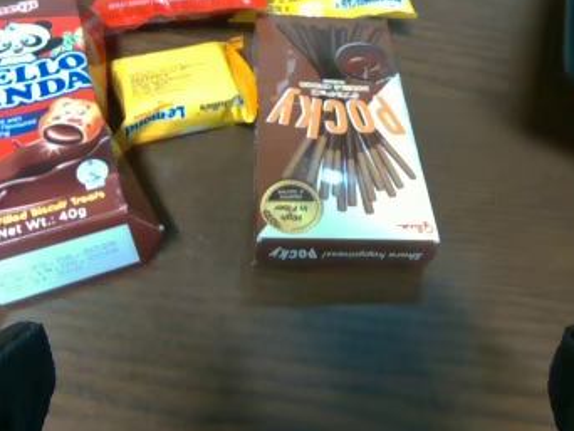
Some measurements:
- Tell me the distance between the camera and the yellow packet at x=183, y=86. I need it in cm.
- Roughly 26.6 cm
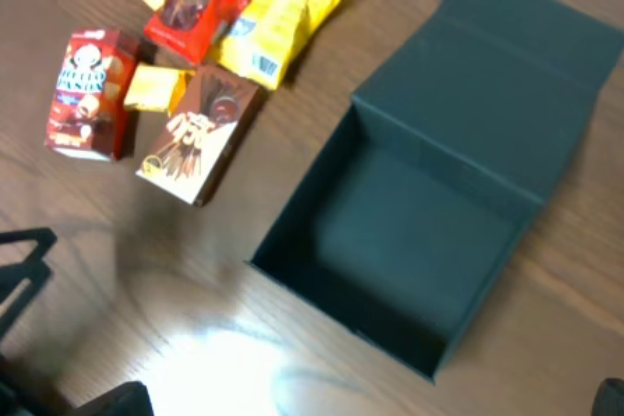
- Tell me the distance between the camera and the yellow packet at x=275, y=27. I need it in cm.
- Roughly 49.2 cm
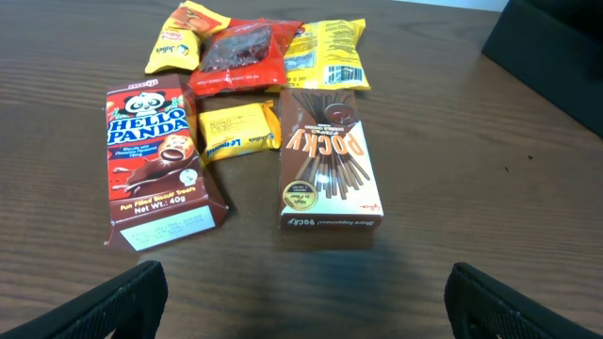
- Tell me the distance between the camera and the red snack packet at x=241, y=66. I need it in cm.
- Roughly 30.8 cm
